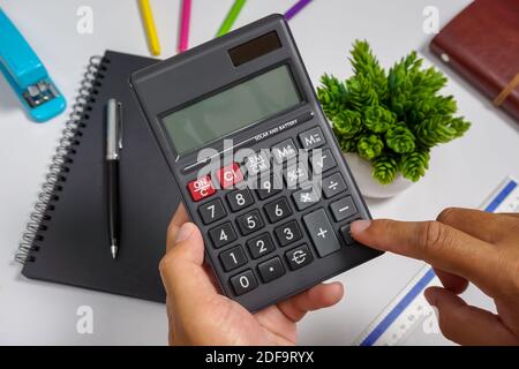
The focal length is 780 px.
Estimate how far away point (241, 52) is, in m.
0.55
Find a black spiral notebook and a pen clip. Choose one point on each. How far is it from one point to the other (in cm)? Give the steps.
Black spiral notebook: pixel (85, 196), depth ≈ 66.0 cm
Pen clip: pixel (119, 125), depth ≈ 67.6 cm
Gap across the image ≈ 6.7 cm
Depth gap = 67.6 - 66.0 = 1.6 cm
Straight-line distance = √(gap across the image² + depth gap²) = √(6.7² + 1.6²) = 6.9 cm
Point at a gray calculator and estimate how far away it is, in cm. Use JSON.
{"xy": [255, 163], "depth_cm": 56.3}
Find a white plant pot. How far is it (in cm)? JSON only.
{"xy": [371, 182], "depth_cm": 62.0}
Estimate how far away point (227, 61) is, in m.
0.55
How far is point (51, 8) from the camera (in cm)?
71.6
